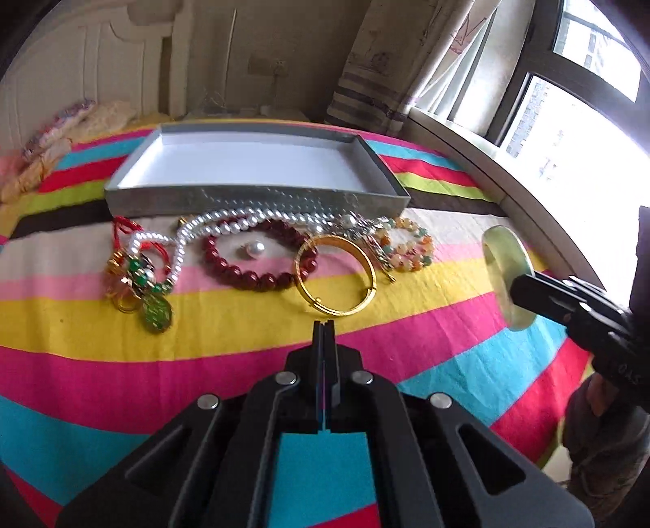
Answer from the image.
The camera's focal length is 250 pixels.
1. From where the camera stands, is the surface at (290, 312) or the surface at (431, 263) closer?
the surface at (290, 312)
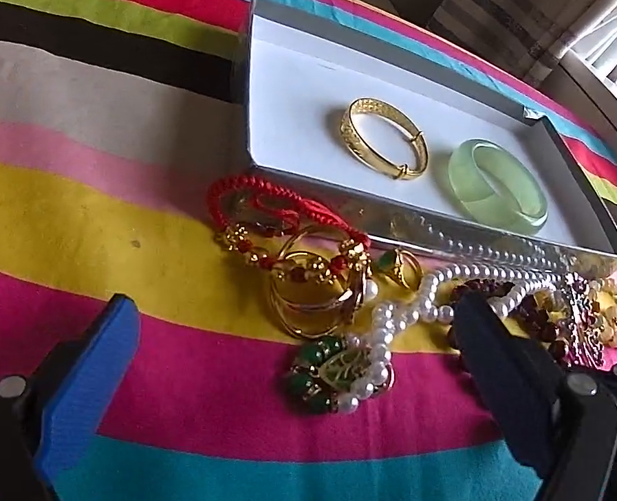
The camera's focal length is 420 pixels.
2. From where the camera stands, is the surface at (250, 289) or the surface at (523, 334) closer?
the surface at (250, 289)
